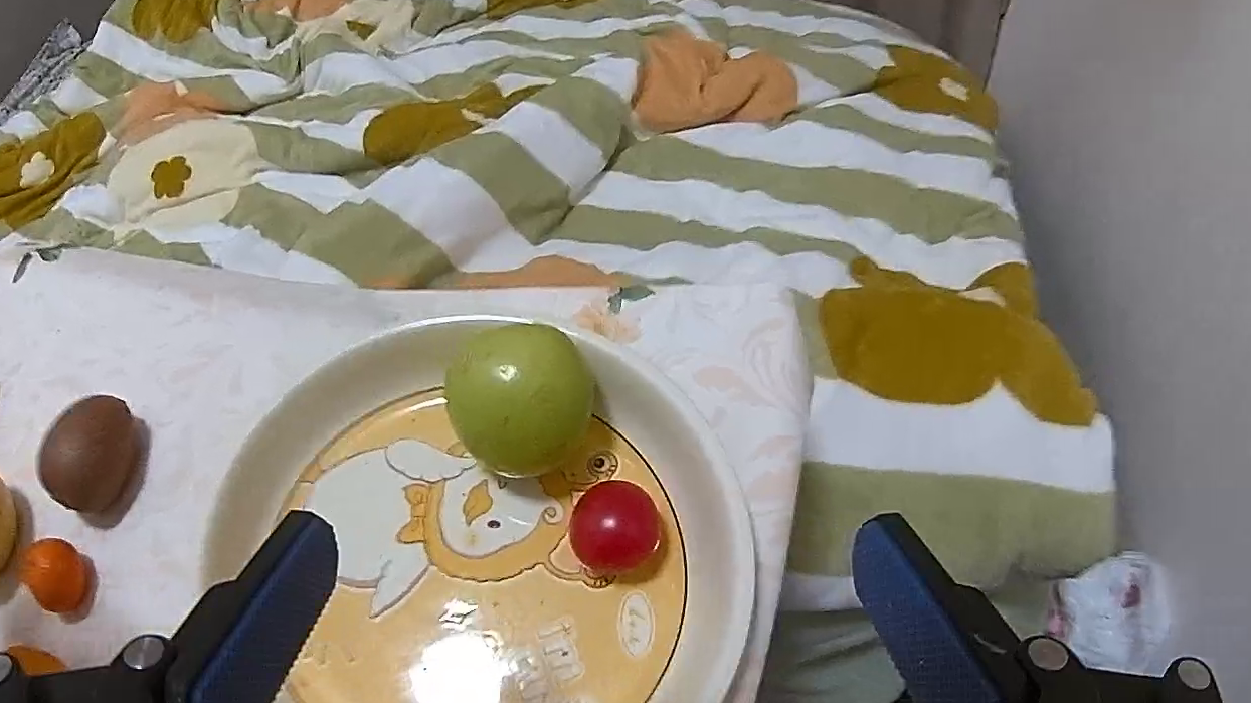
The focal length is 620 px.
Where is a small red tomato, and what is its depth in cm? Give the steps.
Pixel: (614, 525)
Edges: (603, 482), (626, 573)
Apparent span = √((626 - 603)² + (573 - 482)²) = 94 px
True span ≈ 3.2 cm
Distance from the camera = focal length × true span / apparent span = 620 × 3.2 / 94 = 21.1 cm
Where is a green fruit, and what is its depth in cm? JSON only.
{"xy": [521, 399], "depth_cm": 20.7}
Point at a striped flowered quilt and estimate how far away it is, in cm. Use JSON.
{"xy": [589, 143], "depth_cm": 64.8}
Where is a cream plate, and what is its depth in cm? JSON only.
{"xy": [237, 495], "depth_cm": 21.0}
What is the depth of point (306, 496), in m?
0.232
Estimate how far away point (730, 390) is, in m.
0.254
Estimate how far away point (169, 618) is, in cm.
20.2
